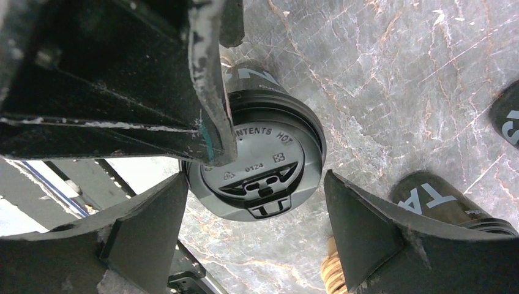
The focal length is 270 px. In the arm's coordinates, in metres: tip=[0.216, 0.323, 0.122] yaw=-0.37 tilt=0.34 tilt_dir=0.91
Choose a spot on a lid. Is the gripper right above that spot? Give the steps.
Lid: pixel (257, 163)
Spot straight below the gripper: (254, 171)
Error right in the picture ~ 0.002 m
Error up in the picture ~ 0.006 m
Picture right, in the arm's axes = (cos(yaw), sin(yaw)) = (cos(-0.37), sin(-0.37)) = (0.932, -0.362)
Picture up, in the arm's axes = (-sin(yaw), cos(yaw)) = (0.362, 0.932)
Move = error right * picture right + error up * picture up = 0.002 * (0.932, -0.362) + 0.006 * (0.362, 0.932) = (0.004, 0.005) m
New position = tip + move = (0.216, 0.323) + (0.004, 0.005) = (0.220, 0.328) m
Distance to move = sqrt(0.004**2 + 0.005**2) = 0.006 m
Lined up (within 0.02 m)? 0.006 < 0.02, so yes
